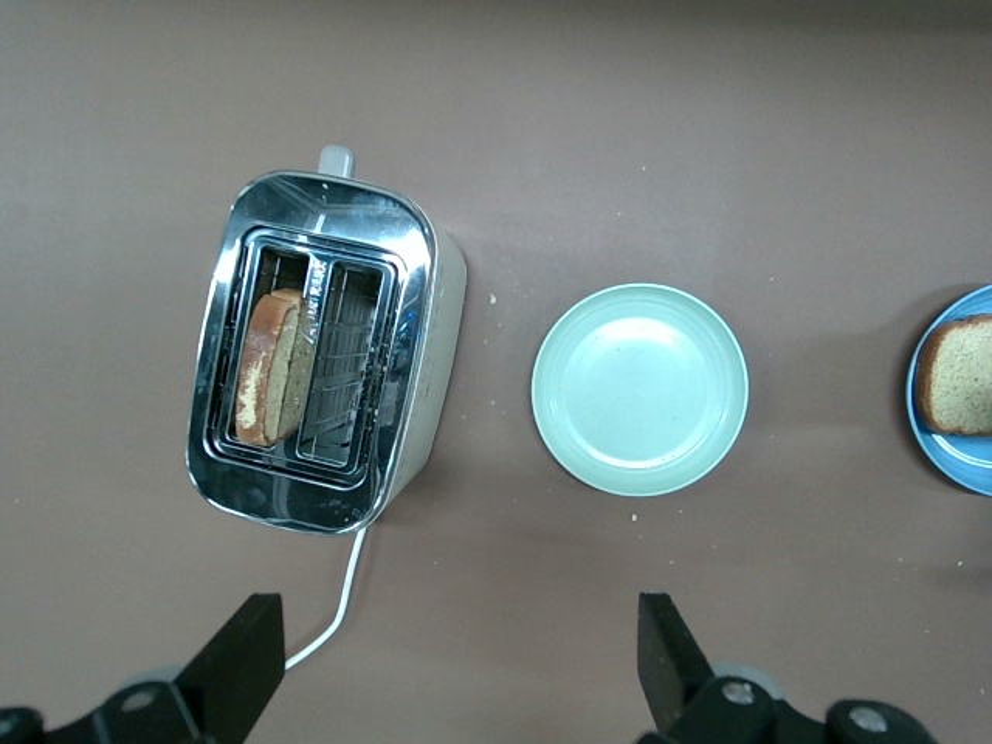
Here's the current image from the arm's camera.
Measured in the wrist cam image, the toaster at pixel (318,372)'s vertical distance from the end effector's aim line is 1.7 inches up.
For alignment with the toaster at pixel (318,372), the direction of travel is left.
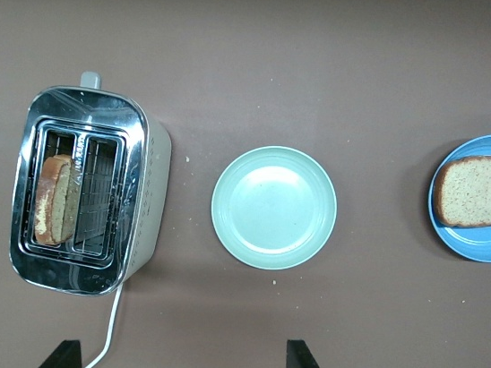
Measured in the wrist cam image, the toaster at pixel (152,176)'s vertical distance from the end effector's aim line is 3.5 inches up.
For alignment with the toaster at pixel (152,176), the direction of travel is left.
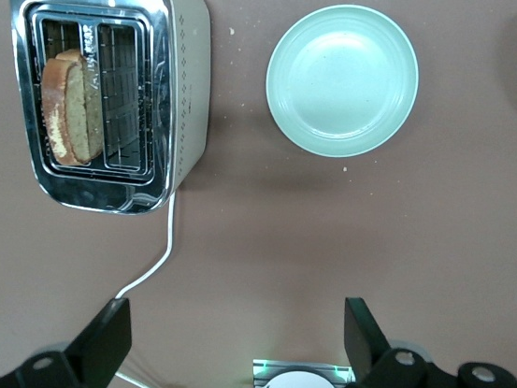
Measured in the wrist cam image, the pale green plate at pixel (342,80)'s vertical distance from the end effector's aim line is 6.0 inches up.
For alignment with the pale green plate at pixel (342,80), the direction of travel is right.
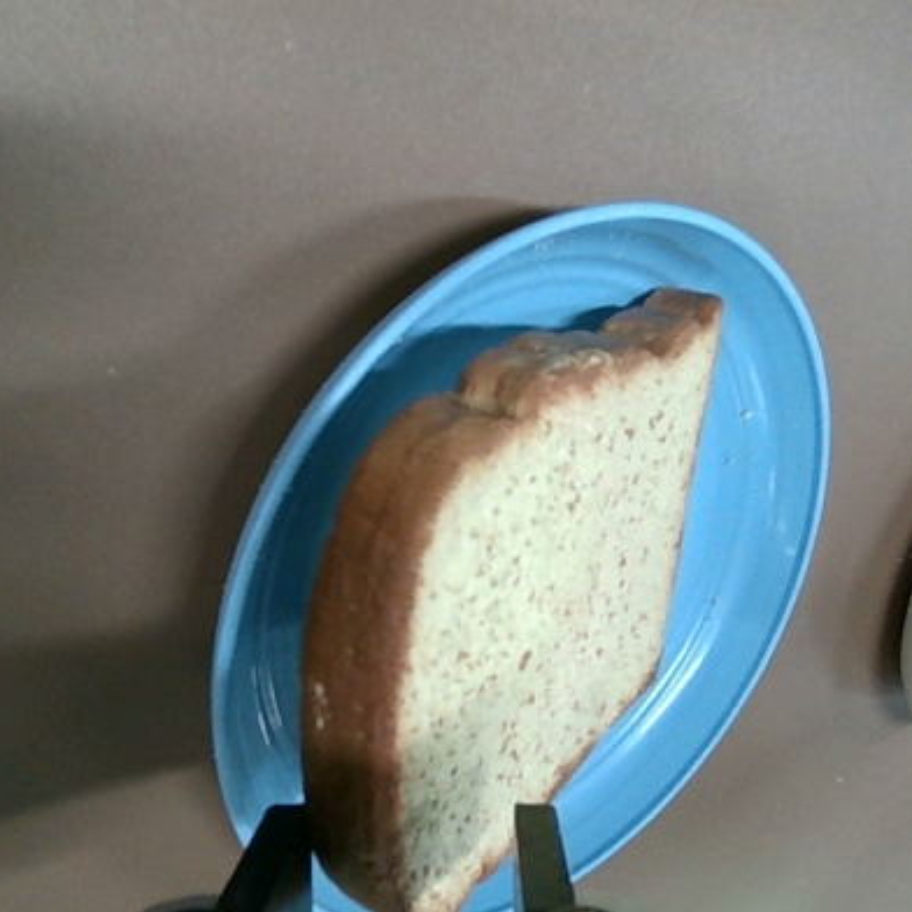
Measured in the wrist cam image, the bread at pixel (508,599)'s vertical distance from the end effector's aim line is 1.8 inches up.
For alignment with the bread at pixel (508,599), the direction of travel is right.
